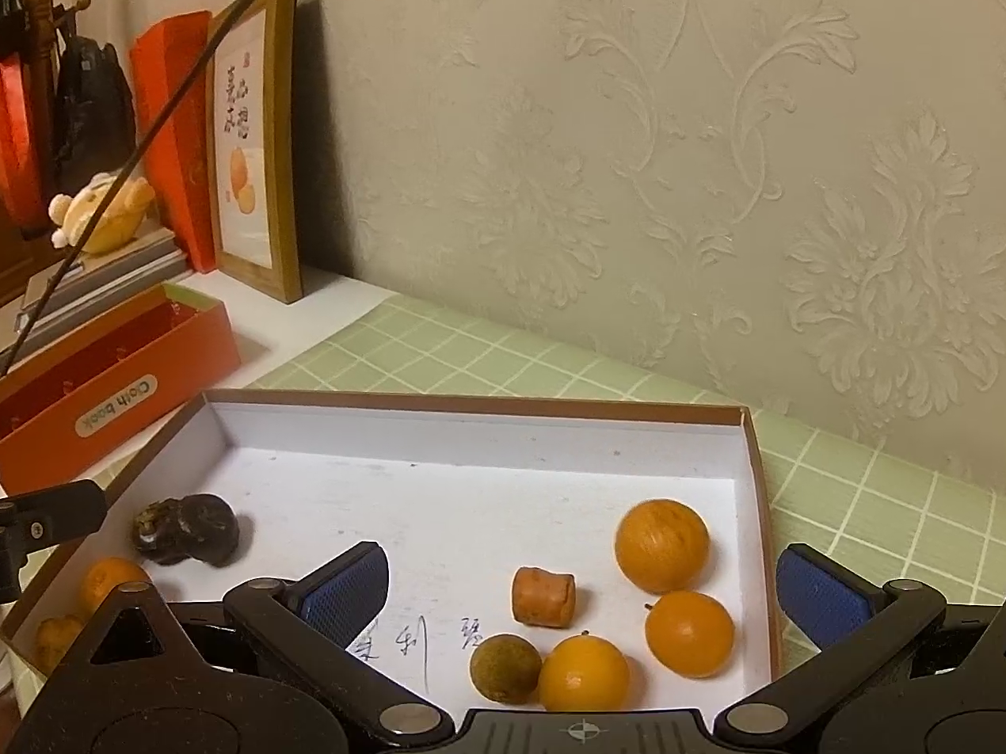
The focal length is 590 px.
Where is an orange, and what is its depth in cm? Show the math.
Position in the image: (661, 538)
Opposite edges: (615, 546), (709, 546)
Span in pixels = 709 − 615 = 94 px
Physical span ≈ 3.7 cm
Depth = focal length × physical span ÷ span in pixels = 590 × 3.7 ÷ 94 = 23.2 cm
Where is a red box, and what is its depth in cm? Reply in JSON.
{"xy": [89, 392], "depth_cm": 31.2}
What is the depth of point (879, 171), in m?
0.252
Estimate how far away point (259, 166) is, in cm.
50.2
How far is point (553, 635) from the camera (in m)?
0.220
